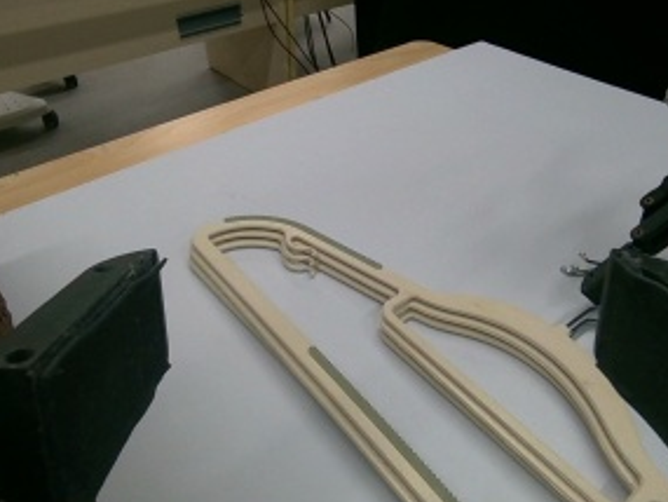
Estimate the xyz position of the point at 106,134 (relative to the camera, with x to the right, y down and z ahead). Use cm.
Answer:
(-78.0, -39.8, 172.6)

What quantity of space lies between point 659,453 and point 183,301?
0.273m

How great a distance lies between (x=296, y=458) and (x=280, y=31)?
1.679 meters

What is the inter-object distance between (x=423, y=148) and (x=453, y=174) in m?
0.047

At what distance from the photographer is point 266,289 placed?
0.331 m

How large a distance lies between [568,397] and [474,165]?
0.763ft

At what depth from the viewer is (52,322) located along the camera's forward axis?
0.069 meters

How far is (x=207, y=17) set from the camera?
4.928 ft

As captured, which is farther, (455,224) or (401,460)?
(455,224)

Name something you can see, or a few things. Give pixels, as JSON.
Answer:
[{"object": "hangers", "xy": [418, 338]}]

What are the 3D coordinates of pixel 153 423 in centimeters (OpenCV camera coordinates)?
(-9.2, 8.8, 25.9)

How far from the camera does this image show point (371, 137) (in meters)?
0.484

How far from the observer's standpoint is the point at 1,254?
1.171 ft

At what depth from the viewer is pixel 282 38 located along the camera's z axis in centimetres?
169.8

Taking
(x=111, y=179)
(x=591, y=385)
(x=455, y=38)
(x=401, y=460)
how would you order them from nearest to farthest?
(x=401, y=460) → (x=591, y=385) → (x=111, y=179) → (x=455, y=38)

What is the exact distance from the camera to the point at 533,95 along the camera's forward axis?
1.813 ft

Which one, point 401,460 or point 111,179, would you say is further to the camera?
point 111,179

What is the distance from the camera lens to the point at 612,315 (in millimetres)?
93
